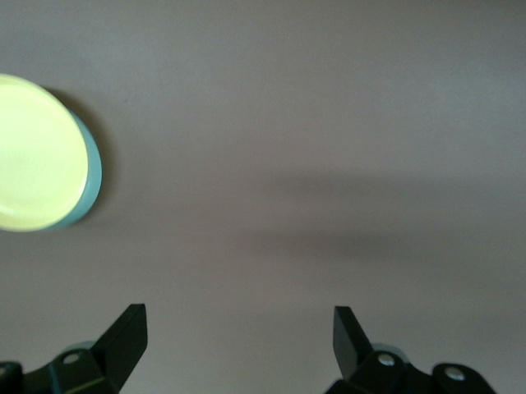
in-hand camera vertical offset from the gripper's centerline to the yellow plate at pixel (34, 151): up 9 cm
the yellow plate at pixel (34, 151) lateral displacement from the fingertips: left 28 cm
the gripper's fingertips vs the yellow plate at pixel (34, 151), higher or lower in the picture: lower
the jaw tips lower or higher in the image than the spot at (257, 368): higher
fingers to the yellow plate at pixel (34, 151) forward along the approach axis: 25 cm
